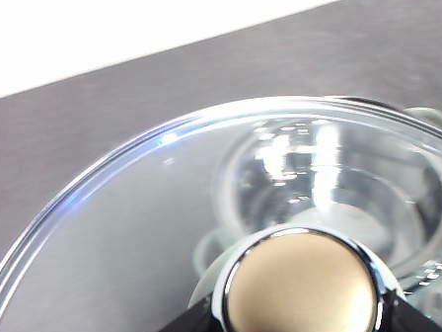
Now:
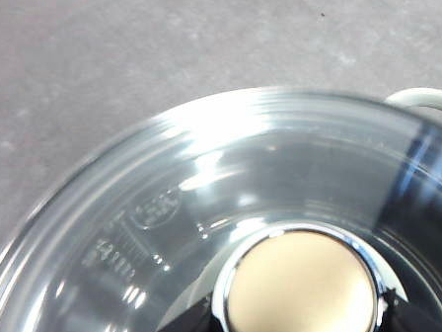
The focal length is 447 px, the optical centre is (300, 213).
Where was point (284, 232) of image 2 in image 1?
moved
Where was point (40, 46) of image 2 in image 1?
[236, 85]
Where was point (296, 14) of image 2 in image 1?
[382, 87]
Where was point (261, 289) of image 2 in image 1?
moved
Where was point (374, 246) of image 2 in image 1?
[387, 171]
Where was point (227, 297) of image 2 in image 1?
moved
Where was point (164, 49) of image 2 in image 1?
[301, 95]
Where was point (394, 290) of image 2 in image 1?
on the gripper
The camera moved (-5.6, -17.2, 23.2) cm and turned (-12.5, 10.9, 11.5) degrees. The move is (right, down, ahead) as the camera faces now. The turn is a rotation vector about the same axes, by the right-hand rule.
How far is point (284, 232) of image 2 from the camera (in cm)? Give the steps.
Match in image 1: it moved, so can't triangulate
Estimated depth ≈ 11.5 cm
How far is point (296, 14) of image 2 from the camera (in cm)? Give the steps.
Match in image 1: (382, 87)
Lens distortion: small
With the camera's turn undone = (382, 87) rotated by (12.5, -10.9, -11.5) degrees = (261, -31)
Shift in y = -31 − 14 = -45 px
Pixels from centre = -31 − 213 = -244 px
Depth = (focal length × move down − pixels from centre × move ahead) / shift = (447 × (-17.2) − (-244) × 23.2) / (-45) = (-7688.4 − (-5660.8)) / (-45) = -2027.6 / (-45) = 45.1 cm
